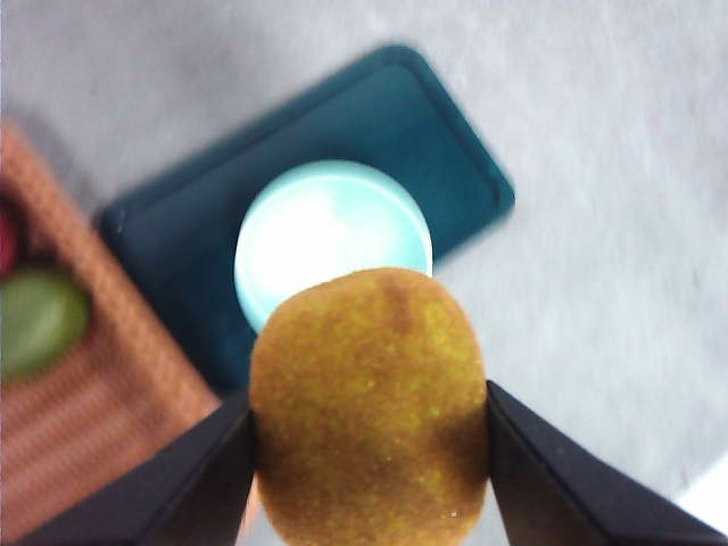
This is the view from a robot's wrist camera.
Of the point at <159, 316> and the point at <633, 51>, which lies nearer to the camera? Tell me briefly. The point at <159, 316> is nearer the lens.
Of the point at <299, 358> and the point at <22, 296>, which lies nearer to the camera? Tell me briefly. The point at <299, 358> is nearer the lens.
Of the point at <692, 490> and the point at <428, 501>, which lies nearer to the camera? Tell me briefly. The point at <428, 501> is nearer the lens.
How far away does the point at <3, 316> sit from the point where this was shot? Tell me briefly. The camera is 28.4 cm from the point at <3, 316>.
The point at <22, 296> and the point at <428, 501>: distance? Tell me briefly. I get 27.8 cm.
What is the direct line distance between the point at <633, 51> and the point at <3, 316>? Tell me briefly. approx 48.8 cm
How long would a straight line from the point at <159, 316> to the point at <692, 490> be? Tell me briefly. Just about 41.8 cm.
